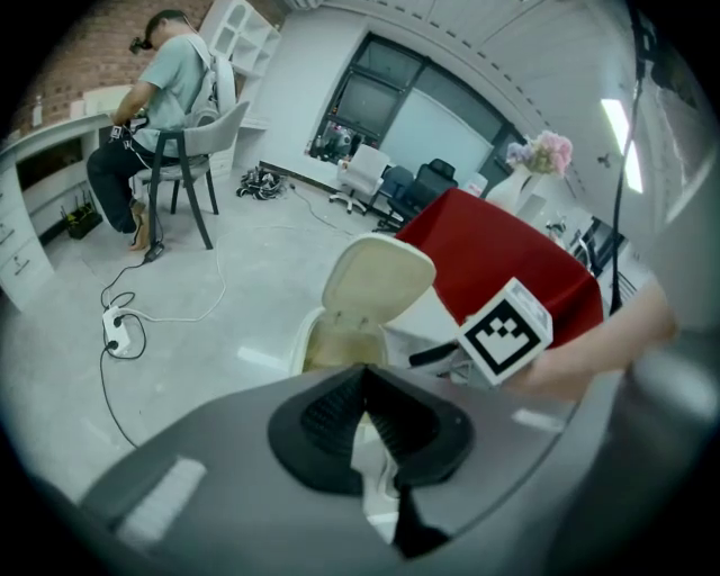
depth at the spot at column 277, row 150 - 6 ft
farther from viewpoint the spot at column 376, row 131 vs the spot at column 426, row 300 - the spot at column 376, row 131
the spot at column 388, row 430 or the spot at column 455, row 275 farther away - the spot at column 455, row 275
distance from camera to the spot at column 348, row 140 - 7 ft
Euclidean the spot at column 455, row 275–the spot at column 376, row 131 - 9 ft
